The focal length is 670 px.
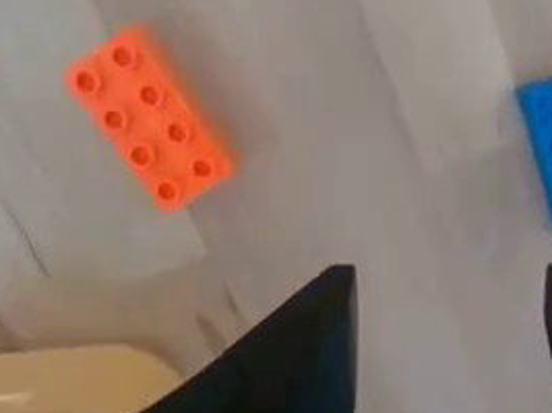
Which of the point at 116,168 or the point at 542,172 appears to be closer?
the point at 542,172

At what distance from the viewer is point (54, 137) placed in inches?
11.09

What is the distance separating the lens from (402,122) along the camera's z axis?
26.4 cm

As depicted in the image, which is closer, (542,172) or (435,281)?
(542,172)

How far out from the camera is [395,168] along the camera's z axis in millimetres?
269

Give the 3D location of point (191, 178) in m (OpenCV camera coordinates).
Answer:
(-0.030, -0.011, 0.259)

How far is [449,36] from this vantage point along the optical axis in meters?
0.253

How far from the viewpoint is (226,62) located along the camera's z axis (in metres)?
0.266

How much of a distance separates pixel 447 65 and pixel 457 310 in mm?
106

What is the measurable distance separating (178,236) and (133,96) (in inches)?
2.52

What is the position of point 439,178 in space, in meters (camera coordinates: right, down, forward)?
(0.068, -0.011, 0.269)

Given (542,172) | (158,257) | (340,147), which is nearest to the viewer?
(542,172)

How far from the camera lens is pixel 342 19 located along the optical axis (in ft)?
0.840

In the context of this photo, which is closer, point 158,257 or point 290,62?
point 290,62

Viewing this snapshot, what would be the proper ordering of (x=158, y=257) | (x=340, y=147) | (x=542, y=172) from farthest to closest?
1. (x=158, y=257)
2. (x=340, y=147)
3. (x=542, y=172)

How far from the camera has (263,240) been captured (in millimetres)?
284

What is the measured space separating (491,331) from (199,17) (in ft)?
0.586

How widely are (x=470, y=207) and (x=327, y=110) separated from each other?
0.071 m

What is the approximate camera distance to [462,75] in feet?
0.840

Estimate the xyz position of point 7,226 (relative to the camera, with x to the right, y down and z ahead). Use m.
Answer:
(-0.108, 0.008, 0.294)

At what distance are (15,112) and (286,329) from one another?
0.230 meters

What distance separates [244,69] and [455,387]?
0.166 m

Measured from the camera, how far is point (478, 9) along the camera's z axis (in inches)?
9.79
